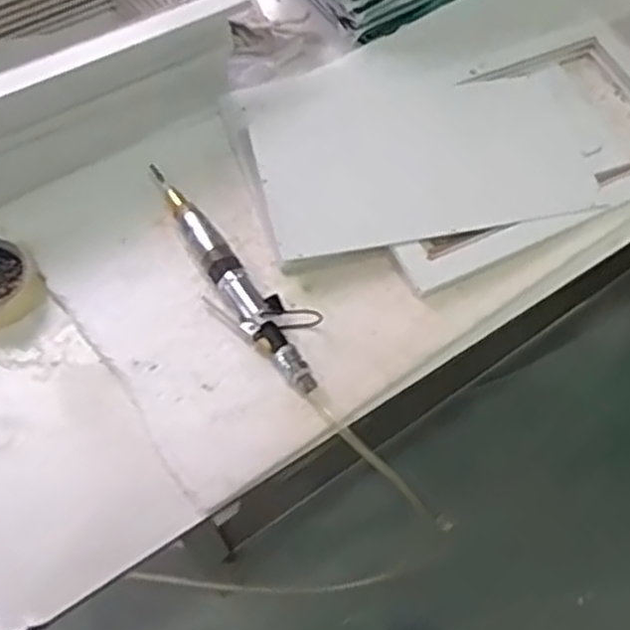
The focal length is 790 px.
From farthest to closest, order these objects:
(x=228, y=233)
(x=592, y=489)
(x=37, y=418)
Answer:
(x=592, y=489) > (x=228, y=233) > (x=37, y=418)

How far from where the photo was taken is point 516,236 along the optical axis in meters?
0.832

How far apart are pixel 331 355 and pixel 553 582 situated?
37.57 inches

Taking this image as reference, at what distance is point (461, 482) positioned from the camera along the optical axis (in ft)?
5.072

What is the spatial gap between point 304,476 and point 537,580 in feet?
1.696

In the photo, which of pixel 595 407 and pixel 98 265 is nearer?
pixel 98 265

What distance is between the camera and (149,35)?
81.2 centimetres

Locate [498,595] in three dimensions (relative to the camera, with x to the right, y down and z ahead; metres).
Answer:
(0.344, 0.517, 1.489)

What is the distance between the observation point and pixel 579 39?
985mm

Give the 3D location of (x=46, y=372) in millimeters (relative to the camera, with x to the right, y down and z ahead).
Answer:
(-258, 53, 805)

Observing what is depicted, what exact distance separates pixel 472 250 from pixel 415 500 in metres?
0.820

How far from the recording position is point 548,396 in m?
1.588

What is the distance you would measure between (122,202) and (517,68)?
1.665ft

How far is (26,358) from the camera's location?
809mm

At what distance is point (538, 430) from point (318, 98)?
3.079 ft

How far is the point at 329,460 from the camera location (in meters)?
1.335

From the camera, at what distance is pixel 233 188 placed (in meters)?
0.883

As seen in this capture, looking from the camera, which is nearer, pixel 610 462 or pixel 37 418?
pixel 37 418

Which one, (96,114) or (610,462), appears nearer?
(96,114)

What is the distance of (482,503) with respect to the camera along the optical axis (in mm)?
1543

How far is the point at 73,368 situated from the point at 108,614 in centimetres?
82.5

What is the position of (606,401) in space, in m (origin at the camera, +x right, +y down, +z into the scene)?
(0.602, 0.179, 1.594)

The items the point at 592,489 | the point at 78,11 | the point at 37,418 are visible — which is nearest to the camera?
the point at 37,418
